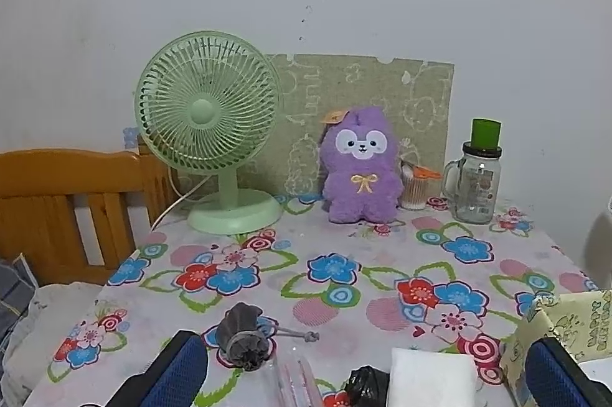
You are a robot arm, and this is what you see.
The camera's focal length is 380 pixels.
1. Seen from the camera, in which direction would pushing the green fan at pixel 211,139 sideways first bring it nearer to the green lid at pixel 485,135: right or left?
right
2. A vertical line sweeps across the photo from right to left. Which does it reach last, the green fan at pixel 211,139 or the cotton swab cup at pixel 414,189?
the green fan
3. Someone ordered these by distance from the lens, farthest first: the grey drawstring pouch at pixel 244,338, then the purple plush toy at pixel 361,173. Is that correct or wrong?
wrong
4. After a quarter turn counterclockwise, is the cotton swab cup at pixel 414,189 below or above the grey drawstring pouch at pixel 244,338?
above
